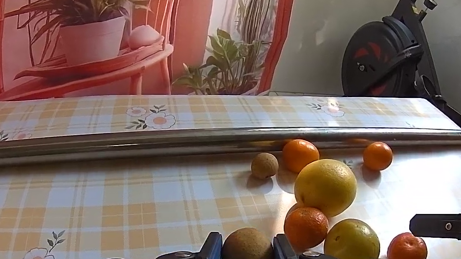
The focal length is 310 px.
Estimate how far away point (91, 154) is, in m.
0.291
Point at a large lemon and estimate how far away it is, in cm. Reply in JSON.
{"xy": [326, 187], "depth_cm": 26.7}
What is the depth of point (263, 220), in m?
0.285
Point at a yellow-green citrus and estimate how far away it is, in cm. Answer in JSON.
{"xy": [351, 242], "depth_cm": 23.0}
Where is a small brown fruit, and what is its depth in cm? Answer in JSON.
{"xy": [263, 167], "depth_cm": 31.6}
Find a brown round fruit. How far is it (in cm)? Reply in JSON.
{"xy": [247, 255], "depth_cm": 13.4}
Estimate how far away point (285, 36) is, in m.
1.029
